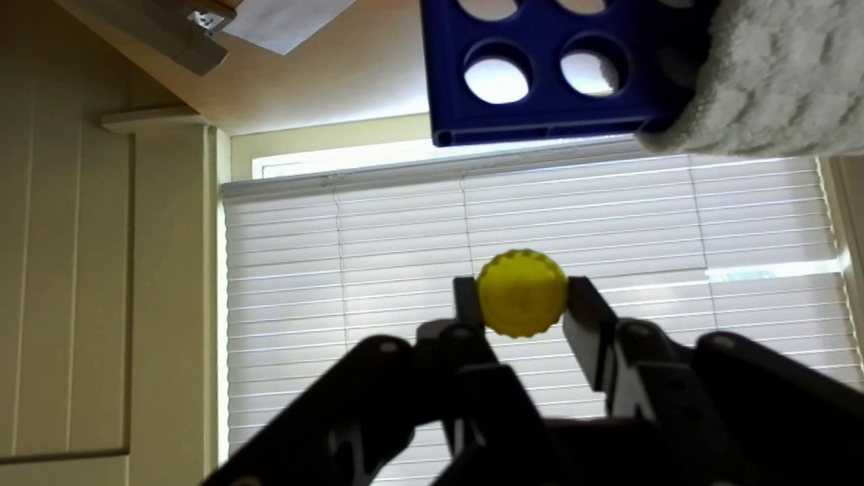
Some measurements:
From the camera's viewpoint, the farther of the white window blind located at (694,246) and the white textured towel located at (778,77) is the white window blind.
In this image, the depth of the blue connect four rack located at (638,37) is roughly 7.1 inches.
